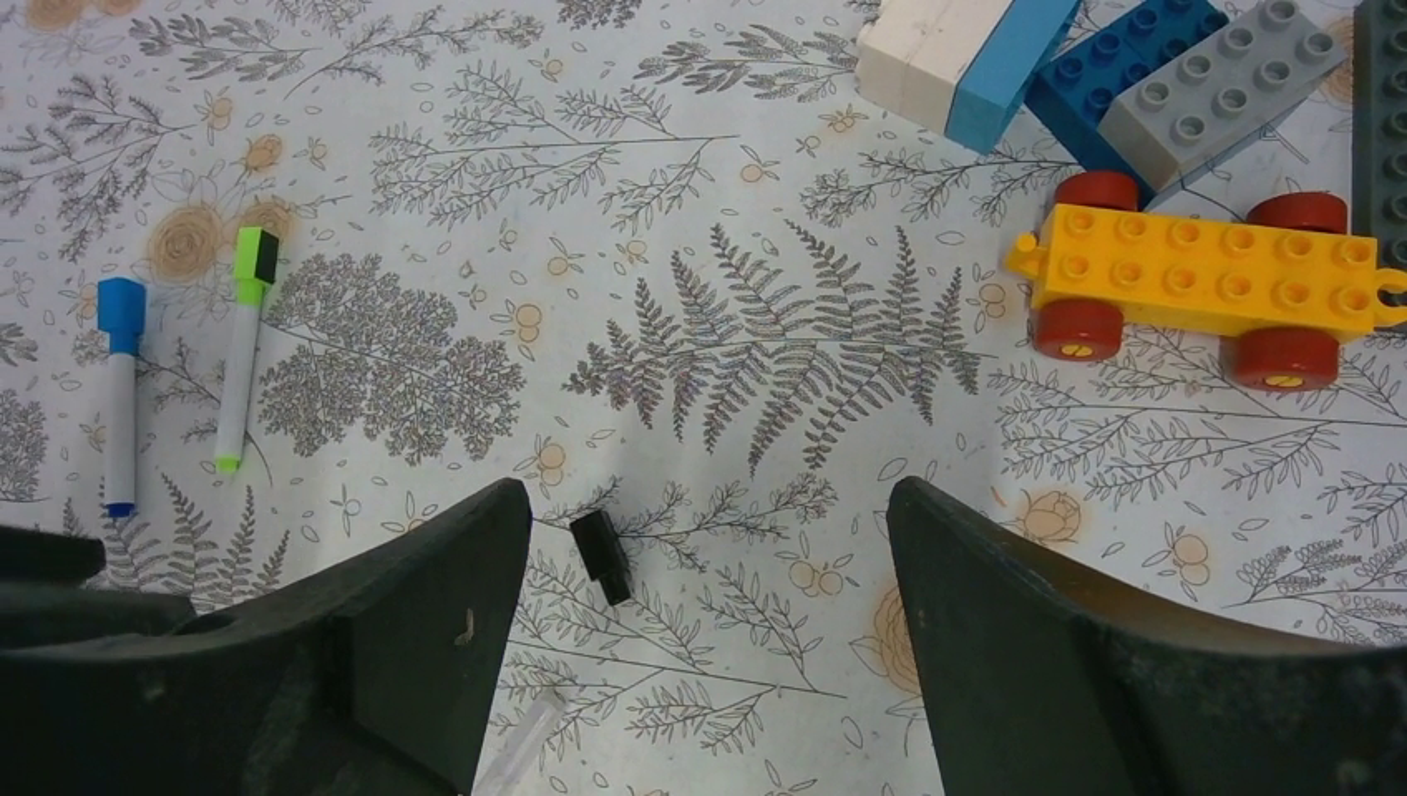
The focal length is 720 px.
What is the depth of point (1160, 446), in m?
0.246
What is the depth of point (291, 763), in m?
0.067
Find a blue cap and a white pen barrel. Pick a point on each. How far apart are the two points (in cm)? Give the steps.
Blue cap: pixel (120, 291), depth ≈ 31.5 cm
White pen barrel: pixel (246, 310), depth ≈ 30.8 cm
Difference across the image ≈ 6.2 cm
Depth difference = 31.5 - 30.8 = 0.7 cm
Straight-line distance = √(difference across the image² + depth difference²) = √(6.2² + 0.7²) = 6.2 cm
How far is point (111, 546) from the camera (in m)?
0.303
